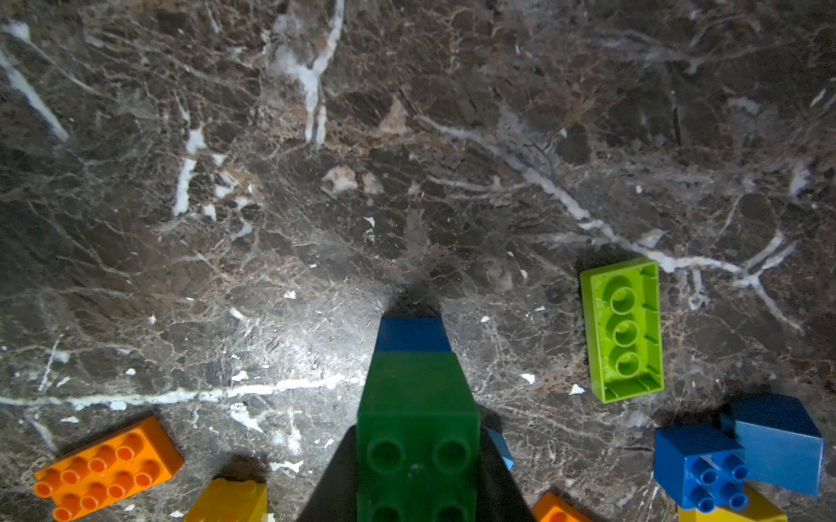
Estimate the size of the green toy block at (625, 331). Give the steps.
Real size ≈ 6.6 cm
Opposite edges: (618, 263), (632, 396)
Apparent size = √((632 − 618)² + (396 − 263)²) = 134 px
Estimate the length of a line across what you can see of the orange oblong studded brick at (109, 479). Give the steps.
Real size ≈ 3.1 cm
Opposite edges: (94, 443), (119, 500)
Apparent size = √((119 − 94)² + (500 − 443)²) = 62 px
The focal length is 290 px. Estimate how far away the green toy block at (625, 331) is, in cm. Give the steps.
Distance = focal length × real size ÷ apparent size = 290 × 6.6 ÷ 134 = 14.3 cm
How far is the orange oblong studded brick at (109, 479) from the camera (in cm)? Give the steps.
Distance = focal length × real size ÷ apparent size = 290 × 3.1 ÷ 62 = 14.5 cm
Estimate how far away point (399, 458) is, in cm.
7.3
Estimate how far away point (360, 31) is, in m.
0.128
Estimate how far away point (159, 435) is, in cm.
15.8
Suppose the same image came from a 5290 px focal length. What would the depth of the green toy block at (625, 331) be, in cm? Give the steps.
Distance = focal length × real size ÷ apparent size = 5290 × 6.6 ÷ 134 = 260.6 cm
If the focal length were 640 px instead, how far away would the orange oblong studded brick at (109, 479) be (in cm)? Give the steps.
Distance = focal length × real size ÷ apparent size = 640 × 3.1 ÷ 62 = 32.0 cm
